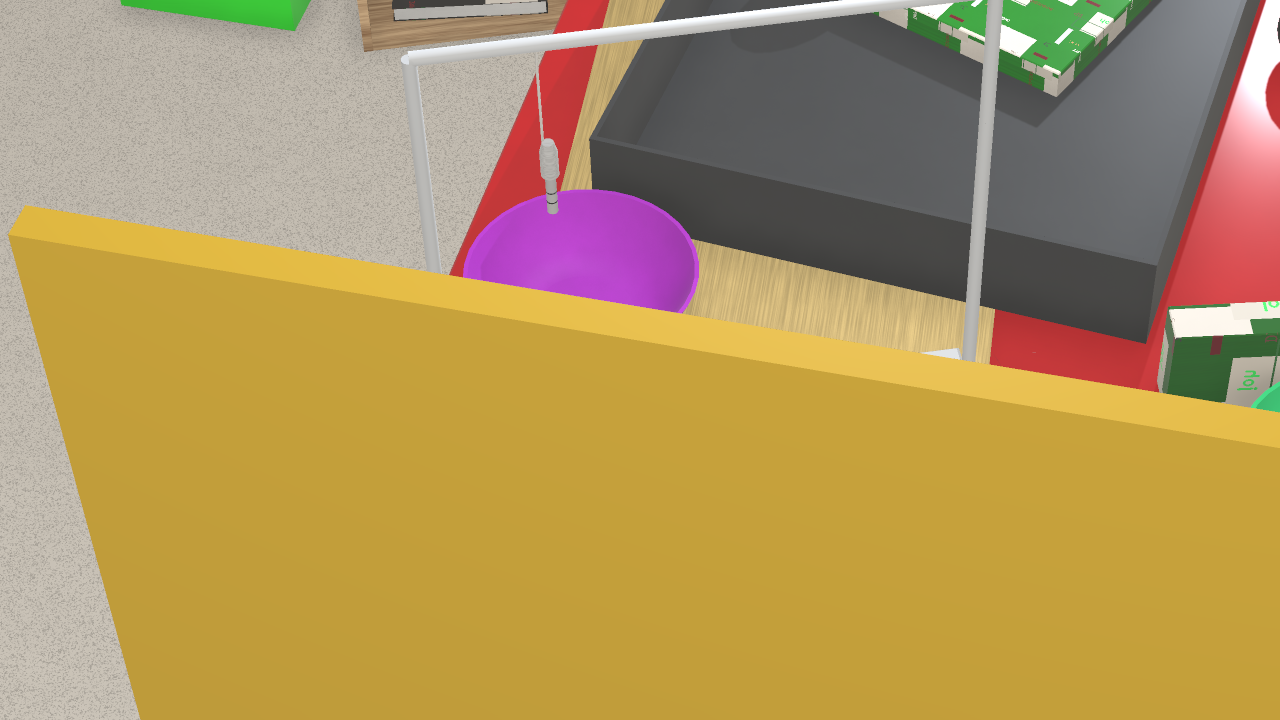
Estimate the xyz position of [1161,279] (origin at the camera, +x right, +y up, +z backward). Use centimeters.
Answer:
(35.3, 5.4, -192.6)

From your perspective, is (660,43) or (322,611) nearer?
(322,611)

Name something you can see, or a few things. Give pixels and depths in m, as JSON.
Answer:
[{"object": "plug", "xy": [550, 172], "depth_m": 1.628}]

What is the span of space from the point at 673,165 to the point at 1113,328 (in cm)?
32.1

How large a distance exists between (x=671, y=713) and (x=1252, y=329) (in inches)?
23.02

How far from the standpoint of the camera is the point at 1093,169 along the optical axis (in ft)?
6.698

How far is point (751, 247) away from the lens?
6.548 feet

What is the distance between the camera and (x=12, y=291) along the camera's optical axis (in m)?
3.285

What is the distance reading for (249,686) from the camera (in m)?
1.519

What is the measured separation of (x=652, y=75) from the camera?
2074mm

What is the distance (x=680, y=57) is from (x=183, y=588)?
0.796m

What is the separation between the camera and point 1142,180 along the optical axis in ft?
6.667

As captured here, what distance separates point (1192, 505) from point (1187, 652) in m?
0.102

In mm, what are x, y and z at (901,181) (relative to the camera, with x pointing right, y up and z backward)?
(187, 128, -2040)

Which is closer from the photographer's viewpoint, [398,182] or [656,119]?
[656,119]

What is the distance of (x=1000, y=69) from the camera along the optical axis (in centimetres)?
211.4

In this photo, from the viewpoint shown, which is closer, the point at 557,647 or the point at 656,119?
the point at 557,647

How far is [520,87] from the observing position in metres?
3.498
